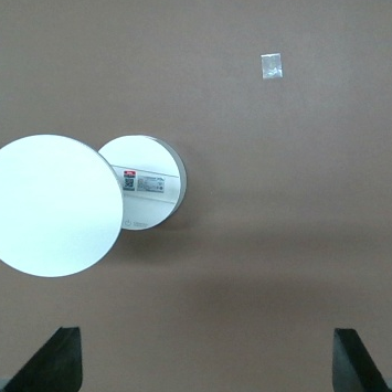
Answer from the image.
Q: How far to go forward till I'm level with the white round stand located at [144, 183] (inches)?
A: That'd be 14.6in.
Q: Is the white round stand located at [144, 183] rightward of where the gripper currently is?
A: no
